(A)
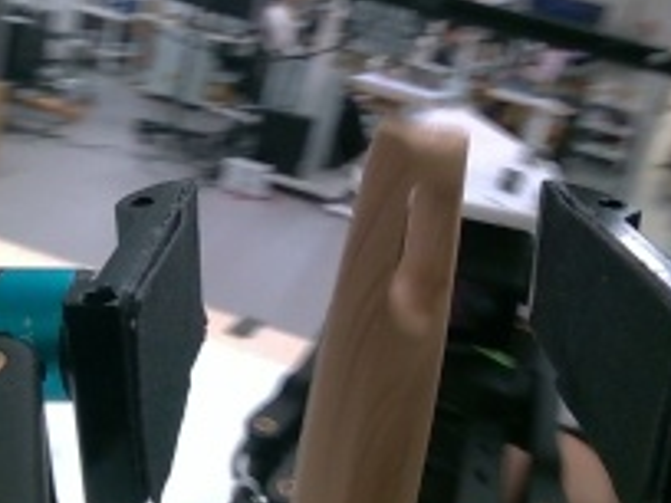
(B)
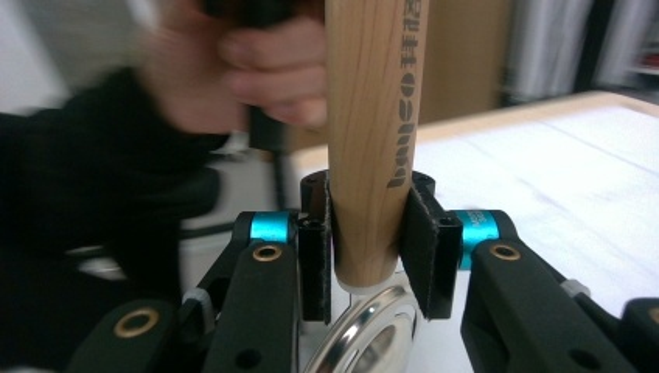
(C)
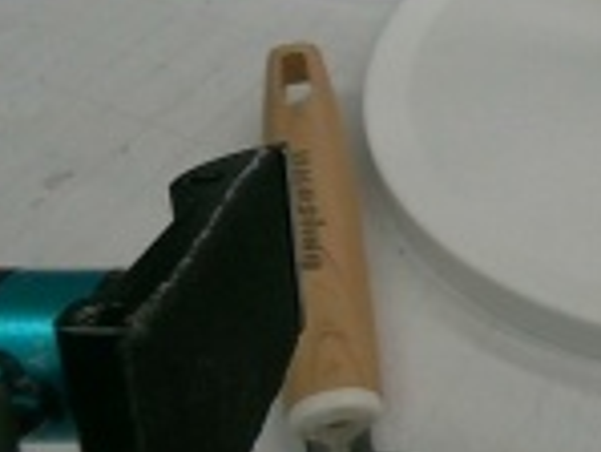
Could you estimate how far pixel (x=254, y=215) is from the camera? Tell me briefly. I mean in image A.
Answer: Pixel (x=254, y=215) appears at a camera distance of 3.33 metres.
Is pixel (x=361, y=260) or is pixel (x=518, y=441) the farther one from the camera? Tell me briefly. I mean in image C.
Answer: From the camera's viewpoint, the farther of pixel (x=361, y=260) and pixel (x=518, y=441) is pixel (x=361, y=260).
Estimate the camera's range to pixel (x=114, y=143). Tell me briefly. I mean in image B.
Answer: Seen from the camera, pixel (x=114, y=143) lies at a depth of 0.22 metres.
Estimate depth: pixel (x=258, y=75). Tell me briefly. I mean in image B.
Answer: The range from the camera to pixel (x=258, y=75) is 0.15 metres.
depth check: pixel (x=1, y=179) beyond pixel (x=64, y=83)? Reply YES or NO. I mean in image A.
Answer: NO
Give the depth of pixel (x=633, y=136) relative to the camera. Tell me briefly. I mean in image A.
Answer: From the lens, pixel (x=633, y=136) is about 4.86 metres away.
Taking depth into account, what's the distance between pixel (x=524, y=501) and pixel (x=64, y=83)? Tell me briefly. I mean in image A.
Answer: Pixel (x=524, y=501) and pixel (x=64, y=83) are 4.03 metres apart.
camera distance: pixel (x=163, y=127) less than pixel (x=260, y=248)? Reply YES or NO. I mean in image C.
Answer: NO
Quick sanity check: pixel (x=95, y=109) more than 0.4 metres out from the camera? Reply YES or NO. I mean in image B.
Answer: NO
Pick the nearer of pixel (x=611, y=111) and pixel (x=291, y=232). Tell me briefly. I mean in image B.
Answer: Between pixel (x=611, y=111) and pixel (x=291, y=232), the one more in the foreground is pixel (x=291, y=232).
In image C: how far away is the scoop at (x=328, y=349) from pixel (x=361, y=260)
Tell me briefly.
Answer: The distance from pixel (x=361, y=260) to the scoop at (x=328, y=349) is 0.03 metres.
